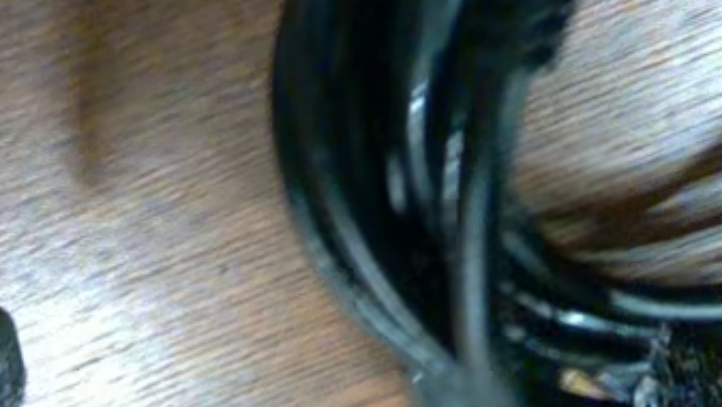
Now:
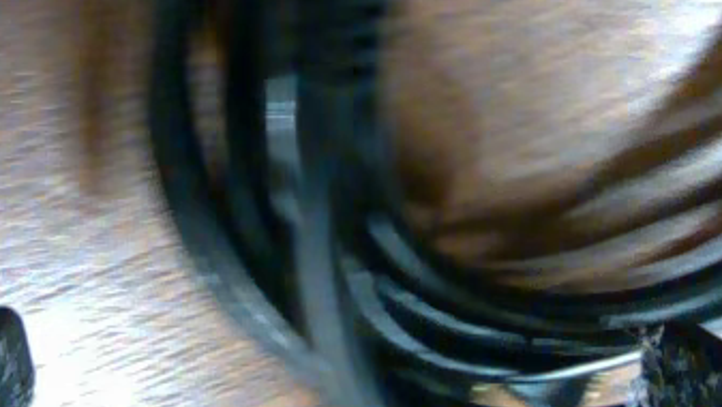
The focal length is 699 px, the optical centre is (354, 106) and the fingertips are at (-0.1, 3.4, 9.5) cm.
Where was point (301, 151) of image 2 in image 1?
[425, 133]
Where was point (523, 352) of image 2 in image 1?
[610, 342]
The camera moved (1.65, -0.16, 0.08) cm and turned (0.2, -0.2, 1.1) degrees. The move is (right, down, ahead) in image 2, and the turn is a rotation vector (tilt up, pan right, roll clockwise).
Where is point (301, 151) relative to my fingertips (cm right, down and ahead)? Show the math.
In image 1: (425, 133)
Lens distortion: small
With the camera's turn undone = (425, 133) rotated by (-0.2, 0.2, -1.1) degrees = (428, 134)
Shift in x = 428 - 301 = 127 px
Pixels from centre = 428 - 354 = 74 px
Depth = (focal length · move right - pixels from centre · move ahead) / shift = (699 · 1.65 - 74 · 0.08) / 127 = (1153.35 - 5.92) / 127 = 1147.43 / 127 = 9.0 cm
Right of the camera = (x - centre x) · depth / focal length = (301 - 354) · 9.0 / 699 = -0.7 cm
Down from the camera = (y - centre y) · depth / focal length = (151 - 106) · 9.0 / 699 = 0.6 cm
From the fingertips = (right, down, depth) - fingertips = (-0.7, 0.6, 9.0) - (-0.1, 3.4, 9.5) = (-0.6, -2.8, -0.5) cm
Is that point where the fingertips would close? no
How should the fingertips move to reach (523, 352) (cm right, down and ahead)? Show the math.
In image 1: (610, 342)
Lens distortion: small
With the camera's turn undone = (610, 342) rotated by (-0.2, 0.2, -1.1) degrees = (618, 340)
Shift in x = 618 - 523 = 95 px
Pixels from centre = 618 - 354 = 264 px
Depth = (focal length · move right - pixels from centre · move ahead) / shift = (699 · 1.65 - 264 · 0.08) / 95 = (1153.35 - 21.12) / 95 = 1132.23 / 95 = 11.9 cm
Right of the camera = (x - centre x) · depth / focal length = (523 - 354) · 11.9 / 699 = 2.9 cm
Down from the camera = (y - centre y) · depth / focal length = (352 - 106) · 11.9 / 699 = 4.2 cm
From the fingertips = (right, down, depth) - fingertips = (2.9, 4.2, 11.9) - (-0.1, 3.4, 9.5) = (3.0, 0.8, 2.4) cm
Is that point where the fingertips would close? no
